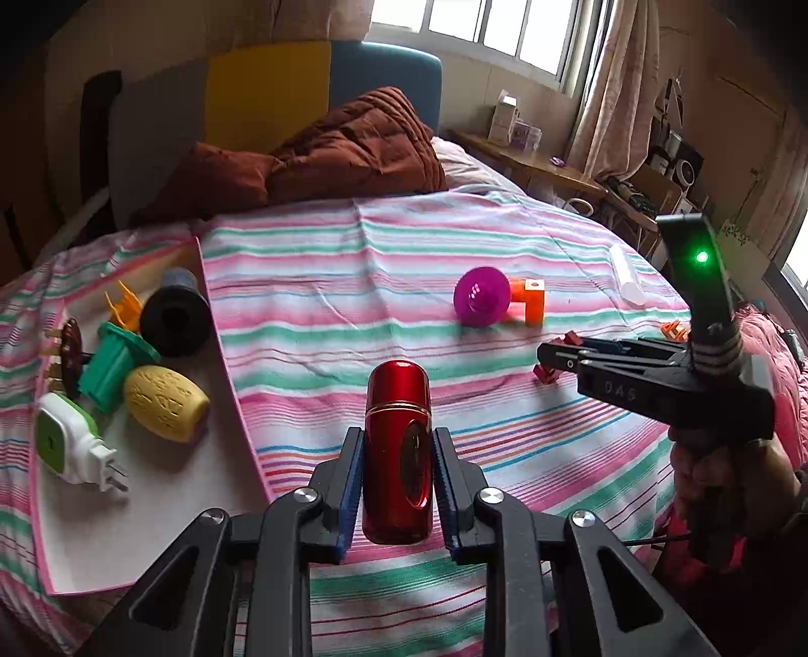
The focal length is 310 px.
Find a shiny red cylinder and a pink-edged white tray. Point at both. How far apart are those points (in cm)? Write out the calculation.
Shiny red cylinder: pixel (399, 445), depth ≈ 10.1 cm
Pink-edged white tray: pixel (152, 506), depth ≈ 12.6 cm
Difference across the image ≈ 16.0 cm
Depth difference = 12.6 - 10.1 = 2.5 cm
Total distance = √(difference across the image² + depth difference²) = √(16.0² + 2.5²) = 16.2 cm
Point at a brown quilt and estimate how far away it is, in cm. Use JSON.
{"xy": [349, 152], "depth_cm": 40.1}
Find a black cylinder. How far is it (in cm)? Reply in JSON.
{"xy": [174, 319], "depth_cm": 18.0}
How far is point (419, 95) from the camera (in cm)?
74.2
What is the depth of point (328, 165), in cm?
37.8
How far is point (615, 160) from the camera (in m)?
1.123
